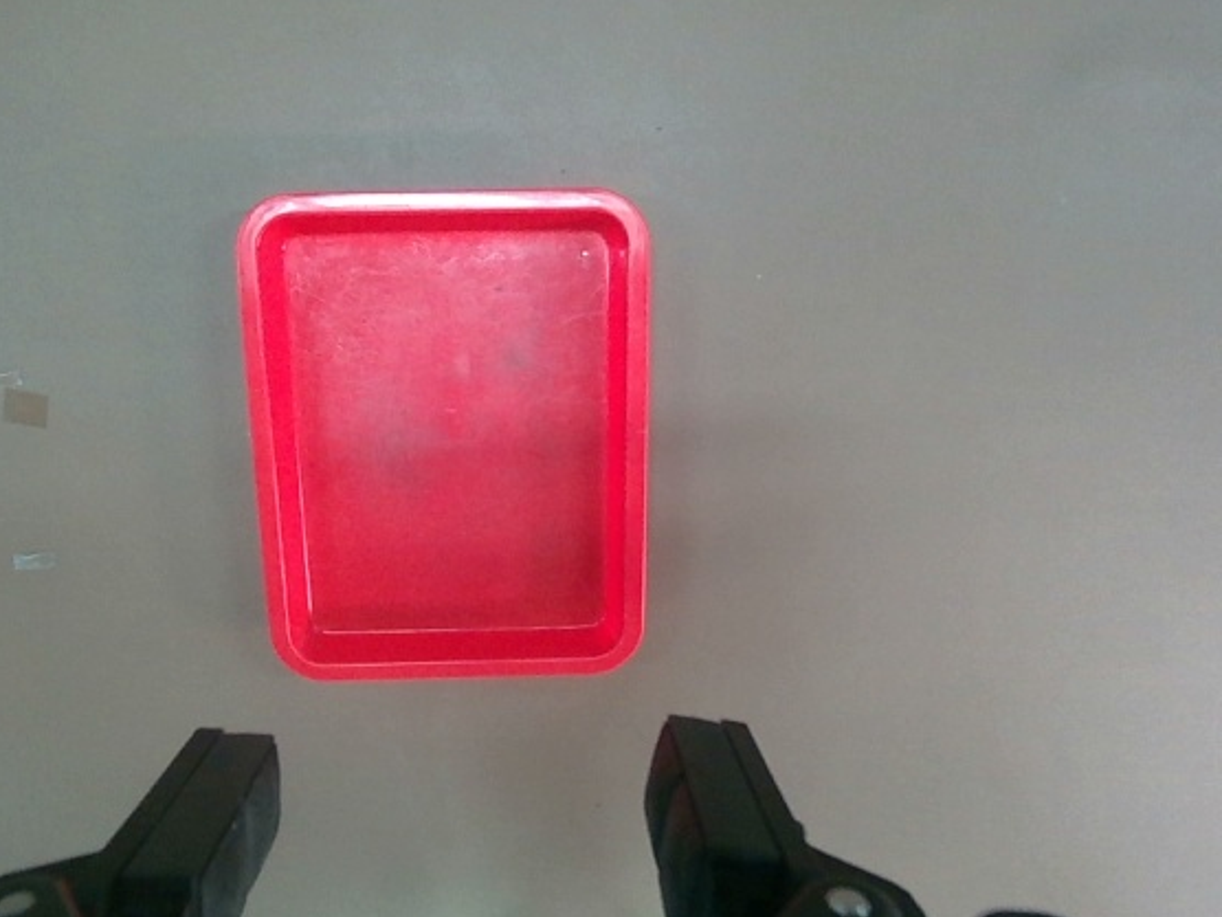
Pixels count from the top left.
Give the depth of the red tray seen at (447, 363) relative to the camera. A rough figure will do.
0.59 m.
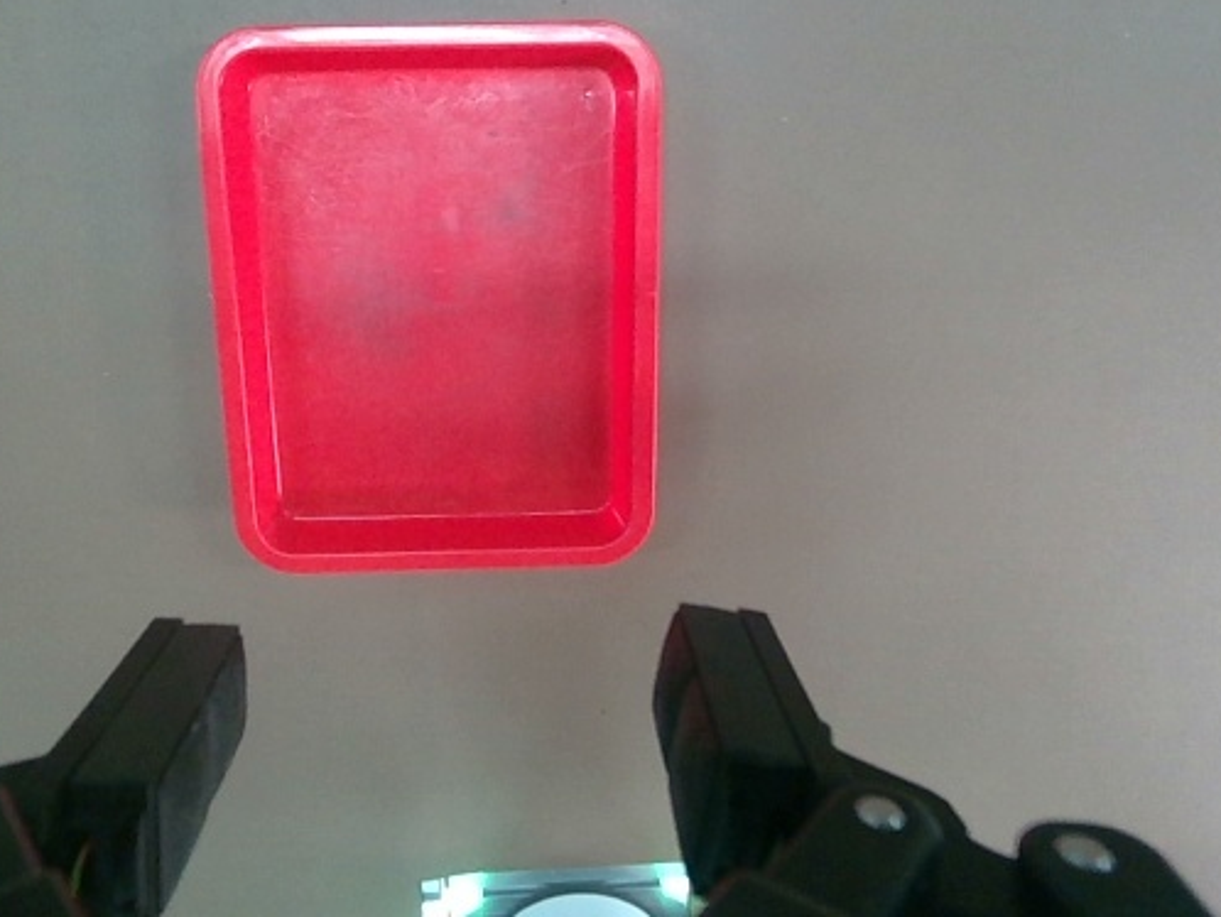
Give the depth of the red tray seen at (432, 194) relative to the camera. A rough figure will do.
0.58 m.
